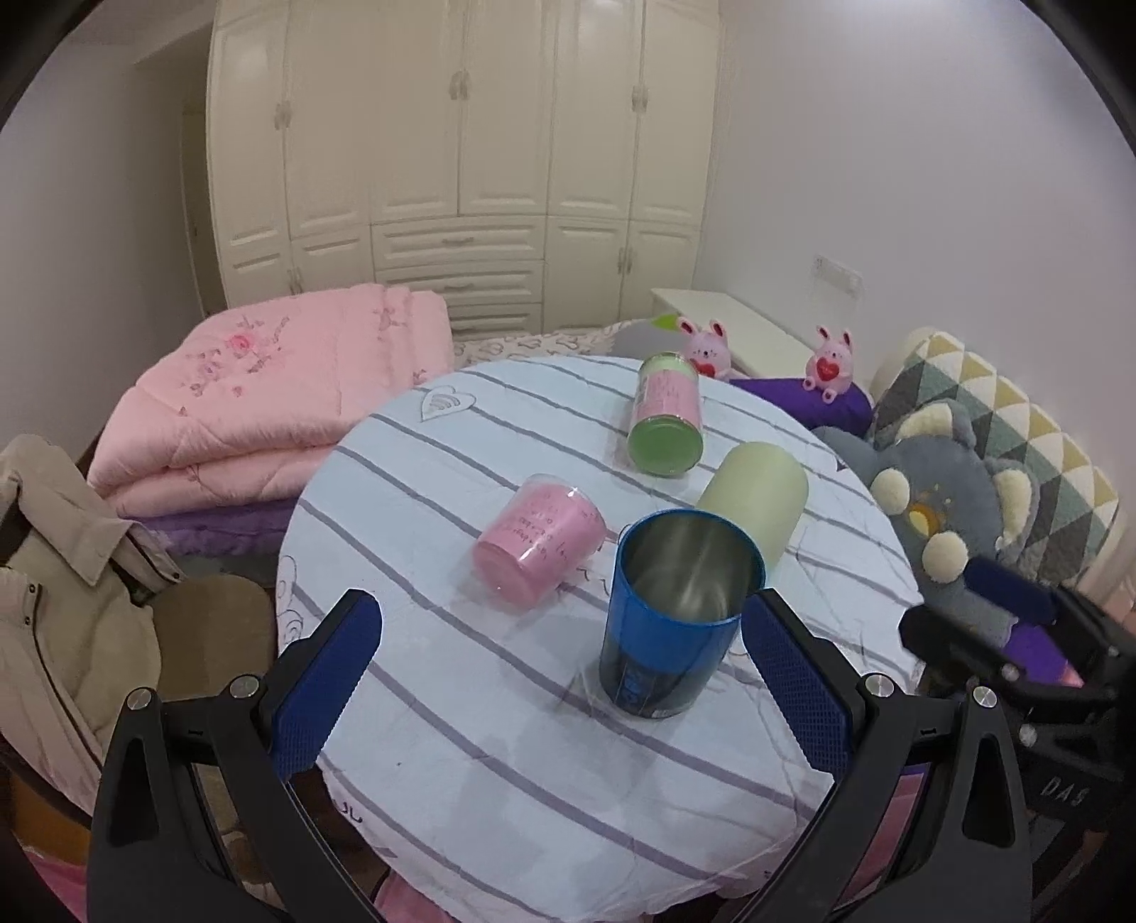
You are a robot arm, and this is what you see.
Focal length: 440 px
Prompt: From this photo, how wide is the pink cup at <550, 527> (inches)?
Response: around 2.2 inches

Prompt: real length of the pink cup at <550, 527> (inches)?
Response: around 3.2 inches

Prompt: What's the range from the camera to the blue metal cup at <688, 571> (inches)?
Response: around 7.8 inches

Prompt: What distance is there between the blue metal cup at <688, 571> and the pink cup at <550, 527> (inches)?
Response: around 3.6 inches

